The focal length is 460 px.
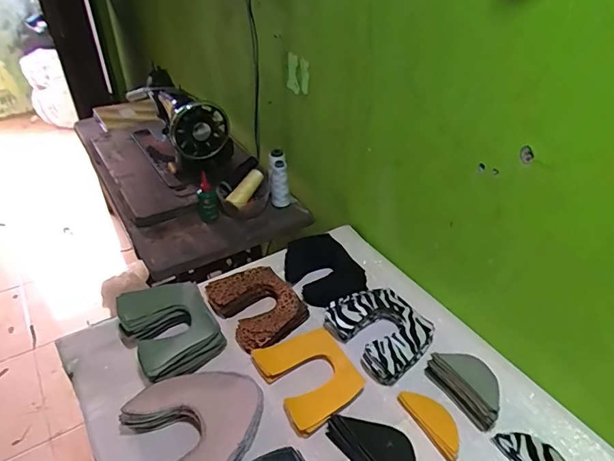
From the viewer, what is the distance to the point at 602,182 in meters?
0.540

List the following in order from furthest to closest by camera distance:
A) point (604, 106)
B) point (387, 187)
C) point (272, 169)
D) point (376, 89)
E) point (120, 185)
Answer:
point (120, 185), point (272, 169), point (387, 187), point (376, 89), point (604, 106)

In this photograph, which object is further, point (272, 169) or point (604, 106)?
point (272, 169)

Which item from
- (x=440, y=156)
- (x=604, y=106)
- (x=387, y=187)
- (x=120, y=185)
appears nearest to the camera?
(x=604, y=106)

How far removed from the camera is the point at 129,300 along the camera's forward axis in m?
0.759

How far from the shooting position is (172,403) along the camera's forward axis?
645 mm

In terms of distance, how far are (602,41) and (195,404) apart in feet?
2.193

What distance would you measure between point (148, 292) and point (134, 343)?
0.281ft

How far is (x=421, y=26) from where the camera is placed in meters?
0.683

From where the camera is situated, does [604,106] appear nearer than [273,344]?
Yes

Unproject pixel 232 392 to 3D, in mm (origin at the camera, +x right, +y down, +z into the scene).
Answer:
(-106, 230, 647)

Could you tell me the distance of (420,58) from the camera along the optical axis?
712 mm

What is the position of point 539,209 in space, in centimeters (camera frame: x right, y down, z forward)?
(32.0, -2.9, 62.6)

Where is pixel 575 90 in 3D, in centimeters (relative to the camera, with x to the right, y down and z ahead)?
(30.6, -16.0, 52.1)

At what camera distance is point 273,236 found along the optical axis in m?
1.078

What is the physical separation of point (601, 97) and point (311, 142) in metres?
0.714

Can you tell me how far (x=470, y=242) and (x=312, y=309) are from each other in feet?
0.987

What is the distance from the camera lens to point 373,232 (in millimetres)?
1005

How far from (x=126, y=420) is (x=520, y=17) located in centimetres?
73.5

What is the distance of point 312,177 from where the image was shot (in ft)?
3.789

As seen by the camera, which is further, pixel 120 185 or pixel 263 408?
pixel 120 185

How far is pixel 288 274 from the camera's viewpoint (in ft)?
2.992

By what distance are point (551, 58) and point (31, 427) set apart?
180.6 centimetres
